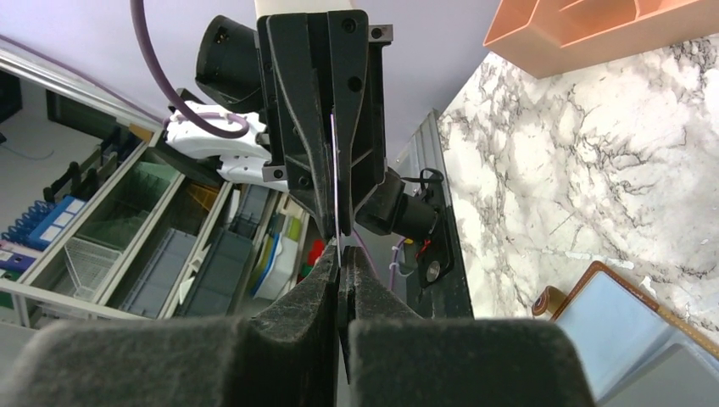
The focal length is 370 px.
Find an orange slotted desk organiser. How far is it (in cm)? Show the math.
Pixel: (555, 36)
Edge pixels: (485, 39), (691, 39)
Apparent size = 691 − 485 = 206 px
Physical size ≈ 20.1 cm
Distance = focal length × physical size ÷ apparent size = 370 × 20.1 ÷ 206 = 36.1 cm
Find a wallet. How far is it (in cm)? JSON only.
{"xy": [622, 330], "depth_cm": 25.4}
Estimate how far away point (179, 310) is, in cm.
188.0
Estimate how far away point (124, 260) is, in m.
2.017
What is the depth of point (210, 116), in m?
0.430
